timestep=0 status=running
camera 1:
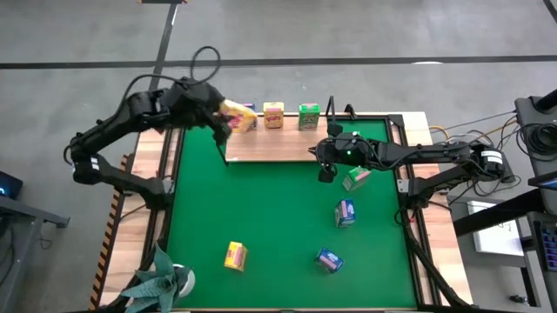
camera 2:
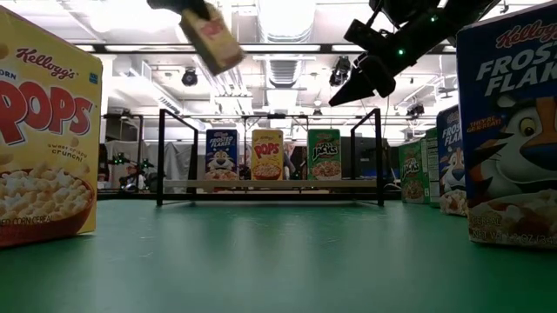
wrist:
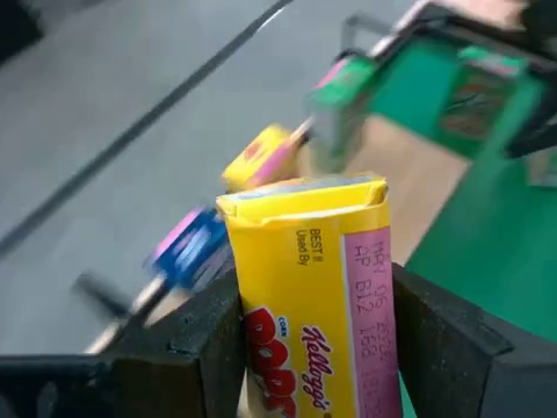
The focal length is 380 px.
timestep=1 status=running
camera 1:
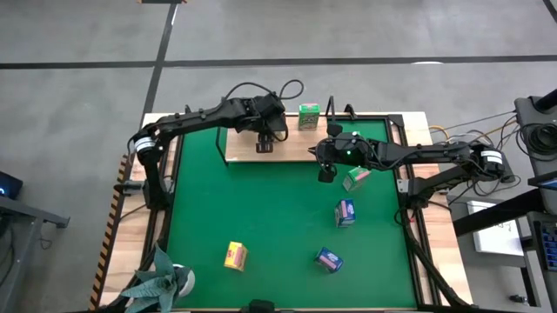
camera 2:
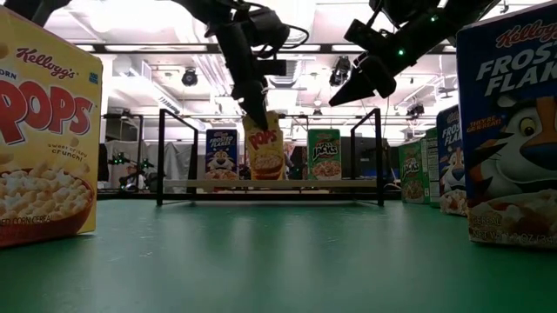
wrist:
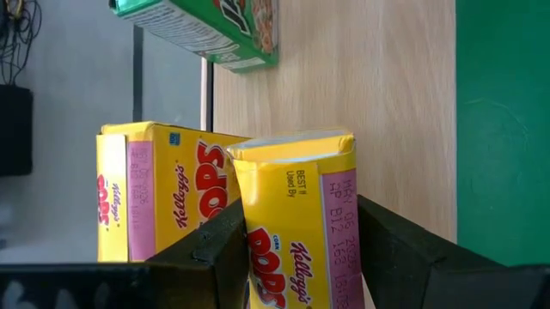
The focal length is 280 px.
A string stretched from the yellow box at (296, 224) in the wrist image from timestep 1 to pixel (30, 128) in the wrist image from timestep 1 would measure 95.8 inches.
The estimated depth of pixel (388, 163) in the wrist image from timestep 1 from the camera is 7.9 inches.
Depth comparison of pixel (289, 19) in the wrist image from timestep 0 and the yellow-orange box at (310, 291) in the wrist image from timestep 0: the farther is pixel (289, 19) in the wrist image from timestep 0.
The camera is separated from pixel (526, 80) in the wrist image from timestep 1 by 8.0 inches.
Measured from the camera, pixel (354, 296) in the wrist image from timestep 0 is 3.1 inches away.
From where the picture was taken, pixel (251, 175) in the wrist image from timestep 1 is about 3.0 inches away.
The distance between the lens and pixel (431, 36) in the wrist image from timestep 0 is 26.5 inches.
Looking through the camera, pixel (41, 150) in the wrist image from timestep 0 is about 67.2 inches away.
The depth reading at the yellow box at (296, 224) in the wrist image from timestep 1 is 2.9 inches.
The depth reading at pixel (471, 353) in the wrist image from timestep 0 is 2.4 inches.
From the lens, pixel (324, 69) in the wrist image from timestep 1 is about 8.6 inches away.
